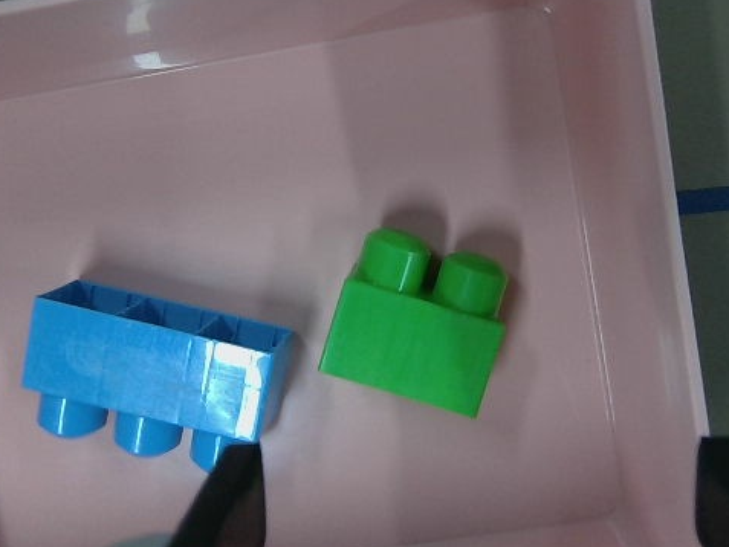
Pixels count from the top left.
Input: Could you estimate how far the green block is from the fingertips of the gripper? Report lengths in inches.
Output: Around 4.4 in to the green block.
